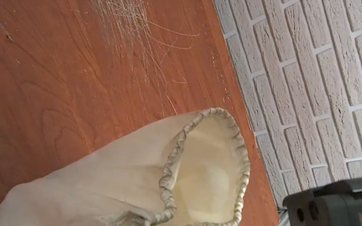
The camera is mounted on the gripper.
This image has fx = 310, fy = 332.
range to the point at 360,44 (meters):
0.627
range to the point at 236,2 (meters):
0.818
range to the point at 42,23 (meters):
0.496
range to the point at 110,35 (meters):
0.568
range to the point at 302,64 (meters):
0.725
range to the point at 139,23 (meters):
0.619
